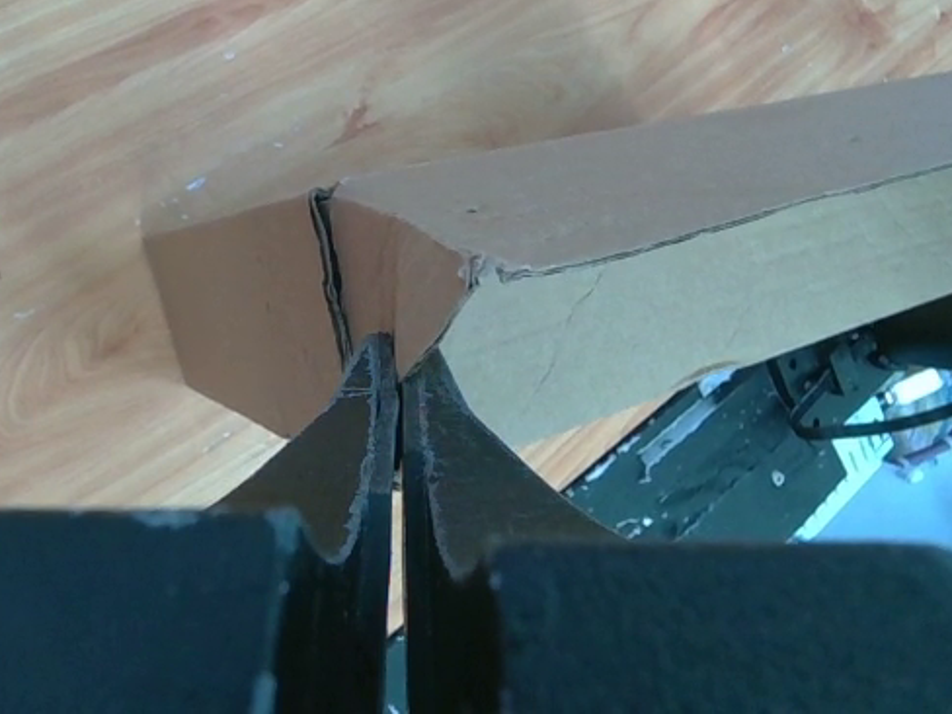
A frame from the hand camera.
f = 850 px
gap between jaw tips and the brown cardboard box at <504, 246>? Answer in cm. Reply in plain English. Answer: Distance is 3.1 cm.
